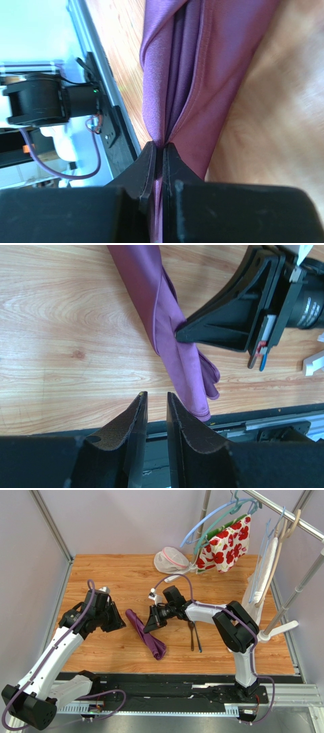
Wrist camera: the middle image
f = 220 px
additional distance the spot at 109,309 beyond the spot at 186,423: 7.7 inches
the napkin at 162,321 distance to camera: 10.0 inches
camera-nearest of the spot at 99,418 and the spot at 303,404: the spot at 99,418
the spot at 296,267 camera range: 7.0 inches
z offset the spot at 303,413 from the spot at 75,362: 12.1 inches
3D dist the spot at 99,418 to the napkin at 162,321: 7.1 inches
